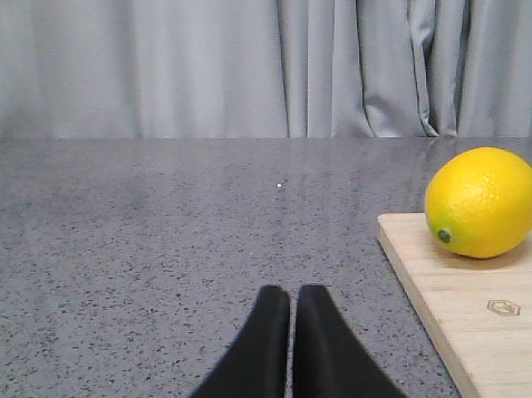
The forward offset of the lemon at <482, 202> from the gripper's fingertips along the gripper's axis is 20 cm.
I need to move sideways to line up with the lemon at <482, 202>, and the move is 12 cm right.
